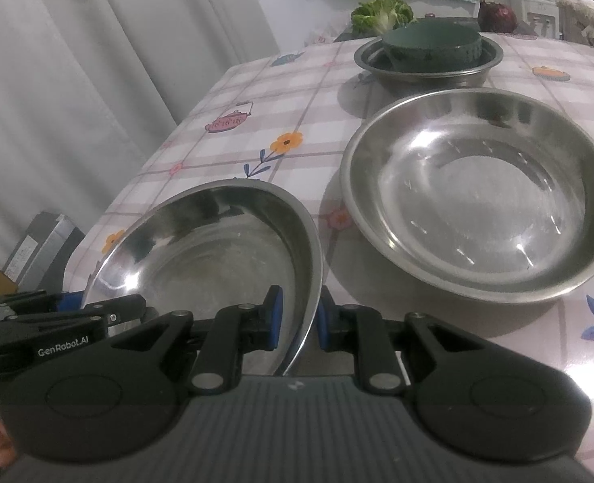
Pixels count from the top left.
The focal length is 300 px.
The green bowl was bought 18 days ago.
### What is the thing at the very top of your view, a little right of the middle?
It is a leafy green vegetable that looks like lettuce.

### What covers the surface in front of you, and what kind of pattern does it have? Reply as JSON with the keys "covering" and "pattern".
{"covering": "tablecloth", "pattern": "checked with printed flowers"}

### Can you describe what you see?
My gripper is at the rim of a shiny metal basin on a table, with another large metal basin to its right and more dishes behind.

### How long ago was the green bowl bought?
The green bowl was bought 18 days ago.

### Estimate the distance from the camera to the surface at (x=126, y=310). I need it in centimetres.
17.5 centimeters

